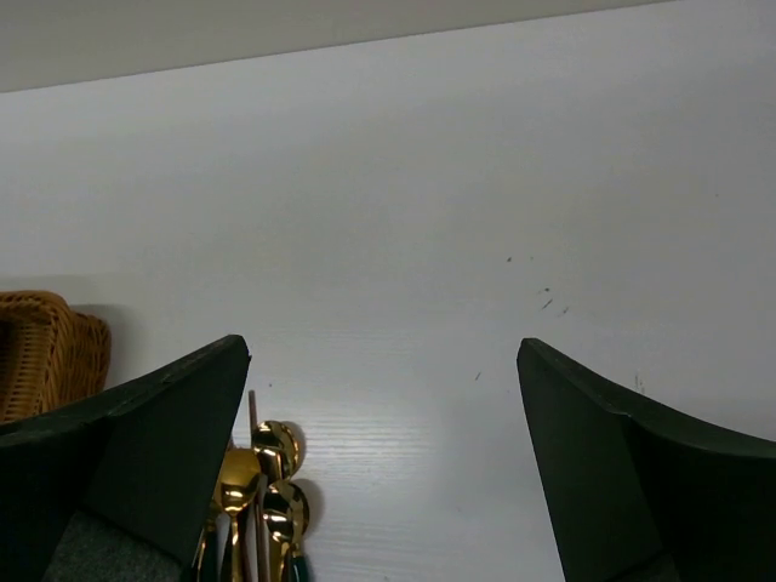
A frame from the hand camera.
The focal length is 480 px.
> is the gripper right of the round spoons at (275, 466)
Yes.
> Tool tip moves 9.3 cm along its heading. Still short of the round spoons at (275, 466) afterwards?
No.
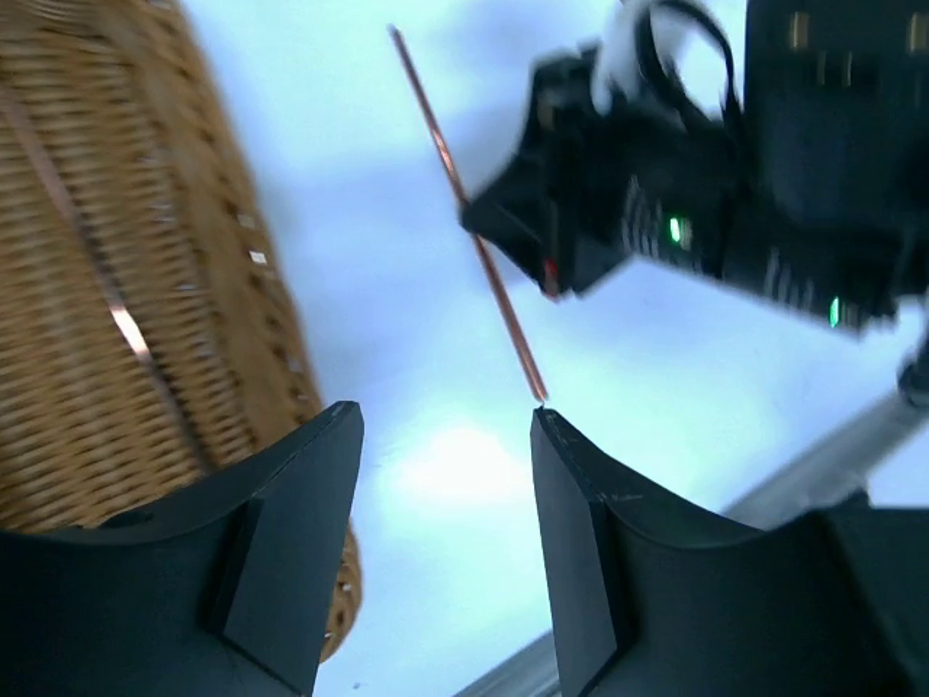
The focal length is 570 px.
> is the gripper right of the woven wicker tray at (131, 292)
Yes.
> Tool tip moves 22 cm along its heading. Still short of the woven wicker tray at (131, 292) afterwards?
No.
